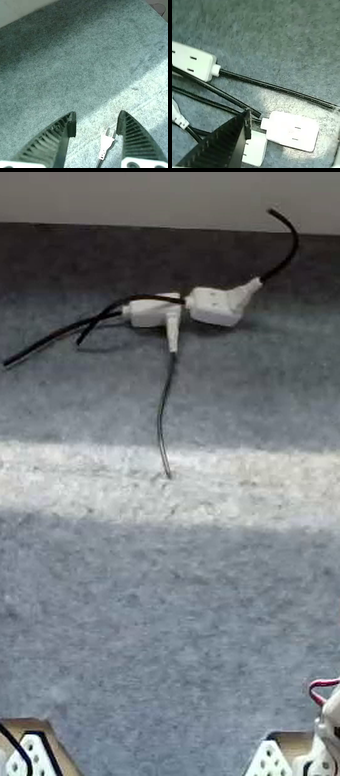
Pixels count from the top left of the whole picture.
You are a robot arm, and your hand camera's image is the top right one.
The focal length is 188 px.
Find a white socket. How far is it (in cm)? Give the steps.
Position in the image: (292, 130)
Endpoints: (261, 122), (317, 137)
Span in the image = √((317 − 261)² + (137 − 122)²) = 58 px
Real span ≈ 6.2 cm
Distance from the camera = focal length × real span ÷ span in the image = 188 × 6.2 ÷ 58 = 20.1 cm
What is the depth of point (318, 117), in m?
0.206
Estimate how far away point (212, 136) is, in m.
0.102
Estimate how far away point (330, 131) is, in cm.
20.7
